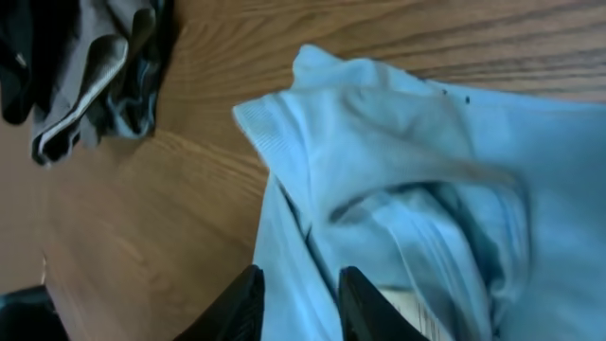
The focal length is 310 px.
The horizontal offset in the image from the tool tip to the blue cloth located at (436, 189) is 6.5cm to the right.
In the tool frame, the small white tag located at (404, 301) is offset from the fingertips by 4.6cm to the right, 3.8cm down and 2.7cm forward.
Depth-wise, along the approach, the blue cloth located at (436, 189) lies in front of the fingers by 5.7cm.
